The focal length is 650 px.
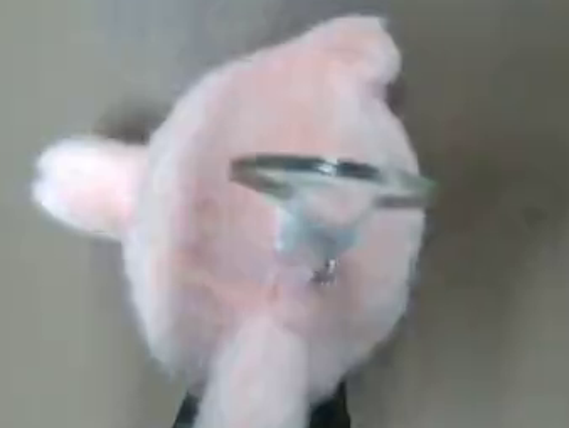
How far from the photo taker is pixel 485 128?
0.651 ft

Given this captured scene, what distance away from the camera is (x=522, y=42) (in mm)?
191

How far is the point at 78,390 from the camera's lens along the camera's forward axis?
231mm

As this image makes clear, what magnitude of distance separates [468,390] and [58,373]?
141 millimetres

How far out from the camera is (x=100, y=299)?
0.728 feet

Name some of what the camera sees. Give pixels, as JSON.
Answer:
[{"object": "pale pink doll", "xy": [275, 263]}, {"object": "small silver metal ring", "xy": [330, 182]}]

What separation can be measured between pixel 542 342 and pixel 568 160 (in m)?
0.061

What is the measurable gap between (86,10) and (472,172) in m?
0.129

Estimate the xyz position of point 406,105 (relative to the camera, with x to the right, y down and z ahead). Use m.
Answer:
(0.038, -0.034, 0.199)

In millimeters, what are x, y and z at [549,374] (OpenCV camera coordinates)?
(89, 54, 217)

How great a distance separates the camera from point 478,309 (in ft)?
0.699

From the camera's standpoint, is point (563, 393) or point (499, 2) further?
point (563, 393)

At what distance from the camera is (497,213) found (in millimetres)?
205

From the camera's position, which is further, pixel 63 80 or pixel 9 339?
pixel 9 339

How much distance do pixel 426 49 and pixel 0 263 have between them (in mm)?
155

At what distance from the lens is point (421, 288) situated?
21.3 cm

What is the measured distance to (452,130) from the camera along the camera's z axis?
199 mm
